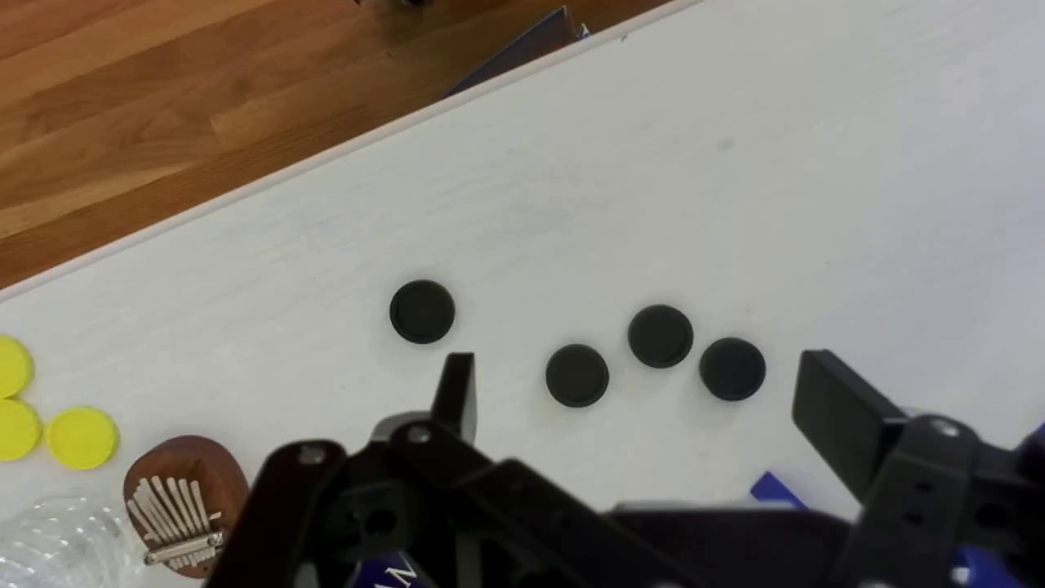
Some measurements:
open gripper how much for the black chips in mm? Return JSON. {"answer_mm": 32}
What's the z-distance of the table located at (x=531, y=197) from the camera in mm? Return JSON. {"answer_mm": 285}
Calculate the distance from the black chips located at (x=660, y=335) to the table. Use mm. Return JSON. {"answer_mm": 91}
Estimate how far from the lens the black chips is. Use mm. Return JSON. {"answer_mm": 289}
